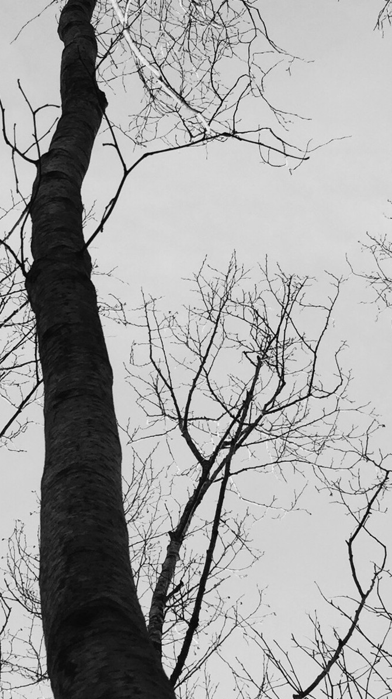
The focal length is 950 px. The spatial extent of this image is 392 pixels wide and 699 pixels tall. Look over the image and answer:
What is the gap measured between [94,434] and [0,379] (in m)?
6.31

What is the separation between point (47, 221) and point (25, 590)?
5381mm

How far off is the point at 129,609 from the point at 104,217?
1.14 m

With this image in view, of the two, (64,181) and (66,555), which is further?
(64,181)

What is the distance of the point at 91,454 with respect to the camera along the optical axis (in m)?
1.99

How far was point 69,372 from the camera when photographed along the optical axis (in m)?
2.21

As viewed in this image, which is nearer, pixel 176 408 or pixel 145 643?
pixel 145 643

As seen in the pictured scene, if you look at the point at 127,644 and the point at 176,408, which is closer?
the point at 127,644

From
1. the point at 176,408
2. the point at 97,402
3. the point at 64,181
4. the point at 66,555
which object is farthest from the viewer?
the point at 176,408

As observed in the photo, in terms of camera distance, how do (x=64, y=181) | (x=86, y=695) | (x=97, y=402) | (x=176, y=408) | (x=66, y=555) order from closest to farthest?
1. (x=86, y=695)
2. (x=66, y=555)
3. (x=97, y=402)
4. (x=64, y=181)
5. (x=176, y=408)

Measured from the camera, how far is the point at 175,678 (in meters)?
2.24

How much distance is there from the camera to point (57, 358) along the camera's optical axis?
7.41 ft

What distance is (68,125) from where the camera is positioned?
3.14 m

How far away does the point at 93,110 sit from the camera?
10.8 feet

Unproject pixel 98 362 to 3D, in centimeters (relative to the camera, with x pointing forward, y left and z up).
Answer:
(227, 24, -3)

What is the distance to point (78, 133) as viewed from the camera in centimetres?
311

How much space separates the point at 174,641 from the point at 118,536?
3599mm

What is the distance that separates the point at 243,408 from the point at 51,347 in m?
1.07

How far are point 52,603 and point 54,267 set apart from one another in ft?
3.48

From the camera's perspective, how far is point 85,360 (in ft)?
7.37

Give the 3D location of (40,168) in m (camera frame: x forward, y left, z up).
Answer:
(2.81, 0.46, 0.53)

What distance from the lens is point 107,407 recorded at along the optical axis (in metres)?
2.16

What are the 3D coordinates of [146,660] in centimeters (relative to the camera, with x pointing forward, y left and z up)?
(151, 8, -50)
